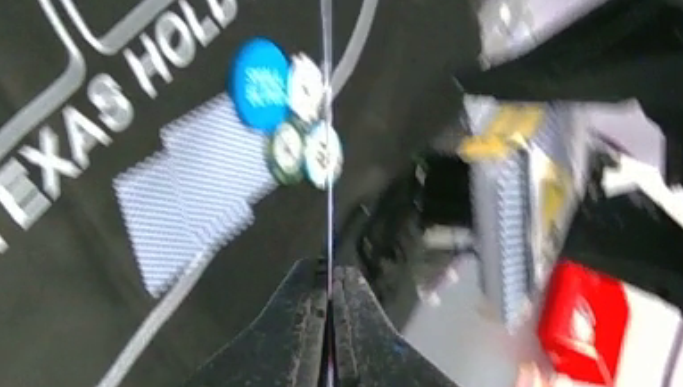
* **point [616, 22] depth from viewpoint:** 29.1 cm
* **nearer to lens (point [528, 138] / point [143, 382]):** point [528, 138]
* **estimated 3D distance, point [528, 138] to point [616, 22]:** 6.9 cm
* **larger camera distance point [469, 77] or point [459, 195]:** point [459, 195]
* **camera-nearest of point [191, 309] and point [84, 68]:** point [84, 68]
* **d(point [191, 309], point [469, 77]):** 20.3 cm
